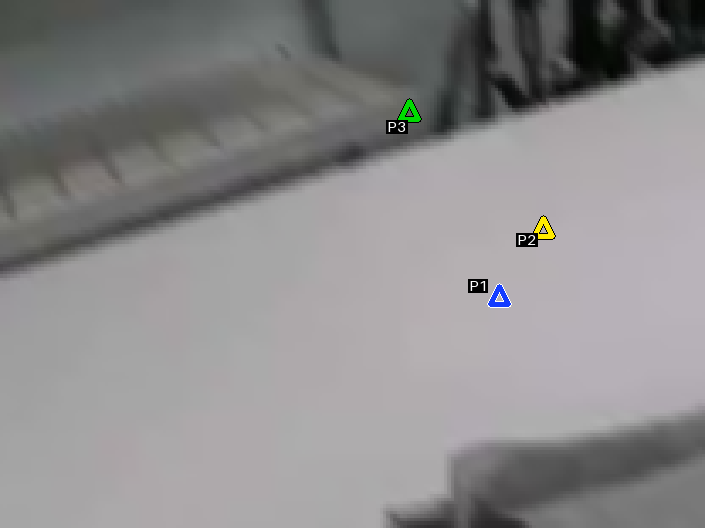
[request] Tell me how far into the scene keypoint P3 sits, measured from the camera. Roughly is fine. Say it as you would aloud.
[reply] one thousand sixty-two millimetres
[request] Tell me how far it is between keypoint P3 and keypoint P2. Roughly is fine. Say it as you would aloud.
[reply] five hundred seventy millimetres
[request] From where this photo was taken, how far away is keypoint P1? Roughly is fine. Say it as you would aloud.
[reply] four hundred fifty-three millimetres
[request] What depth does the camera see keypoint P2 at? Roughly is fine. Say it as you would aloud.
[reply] five hundred sixteen millimetres
